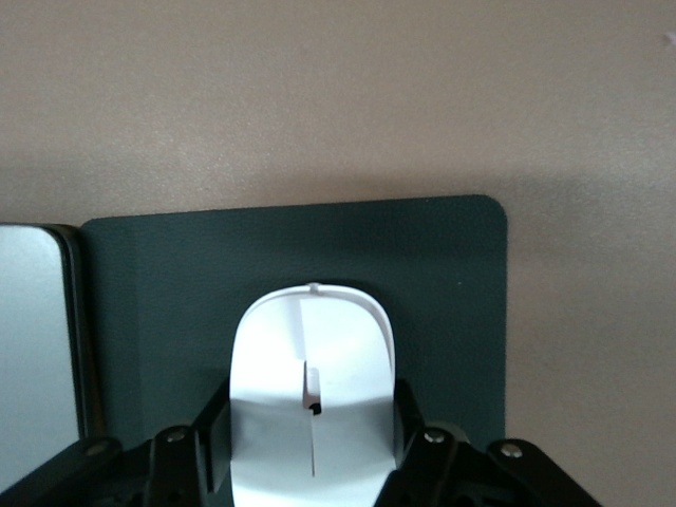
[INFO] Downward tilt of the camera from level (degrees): 82
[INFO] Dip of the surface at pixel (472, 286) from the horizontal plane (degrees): 1
